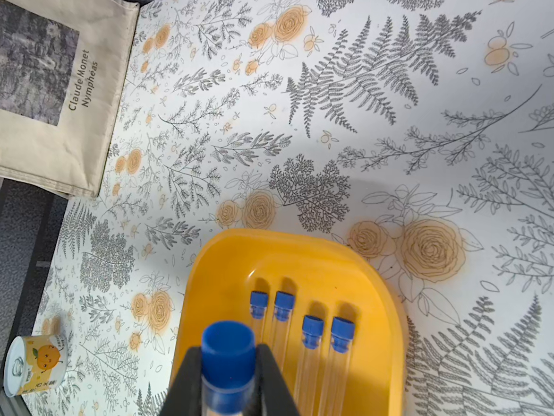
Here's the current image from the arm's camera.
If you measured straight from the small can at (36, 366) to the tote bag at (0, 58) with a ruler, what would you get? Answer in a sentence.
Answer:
As the crow flies, the small can at (36, 366) to the tote bag at (0, 58) is 43.2 cm.
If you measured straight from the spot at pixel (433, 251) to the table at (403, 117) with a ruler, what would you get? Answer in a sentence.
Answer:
As the crow flies, the spot at pixel (433, 251) to the table at (403, 117) is 9.6 cm.
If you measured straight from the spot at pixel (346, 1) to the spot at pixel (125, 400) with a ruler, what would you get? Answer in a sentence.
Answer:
As the crow flies, the spot at pixel (346, 1) to the spot at pixel (125, 400) is 47.8 cm.
